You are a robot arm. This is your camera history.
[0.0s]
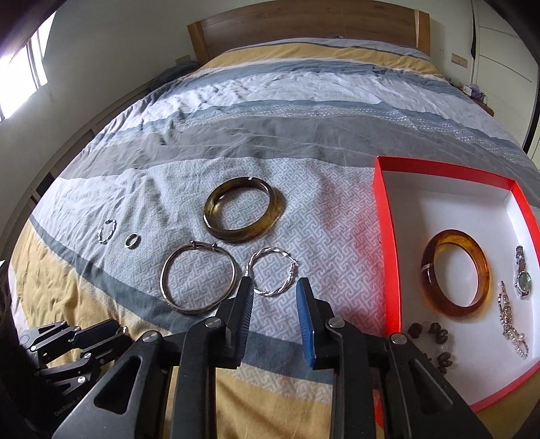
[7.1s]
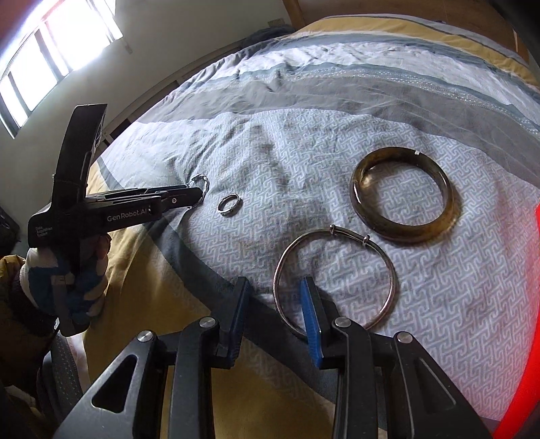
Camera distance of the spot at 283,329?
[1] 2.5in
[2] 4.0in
2
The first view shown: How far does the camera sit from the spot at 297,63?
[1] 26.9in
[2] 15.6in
1
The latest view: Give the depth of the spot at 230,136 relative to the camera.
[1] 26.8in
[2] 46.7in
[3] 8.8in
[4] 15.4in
3
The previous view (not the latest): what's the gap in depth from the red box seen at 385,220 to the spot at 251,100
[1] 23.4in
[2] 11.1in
2
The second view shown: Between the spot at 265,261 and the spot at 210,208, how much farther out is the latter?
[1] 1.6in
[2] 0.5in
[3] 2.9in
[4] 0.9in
1
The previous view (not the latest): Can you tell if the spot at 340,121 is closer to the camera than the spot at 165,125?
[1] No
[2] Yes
2
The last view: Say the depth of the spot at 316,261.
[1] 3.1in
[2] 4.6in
2
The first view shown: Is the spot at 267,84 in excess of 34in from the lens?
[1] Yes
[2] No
2
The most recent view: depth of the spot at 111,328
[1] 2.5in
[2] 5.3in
2
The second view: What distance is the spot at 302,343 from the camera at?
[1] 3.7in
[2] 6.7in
1
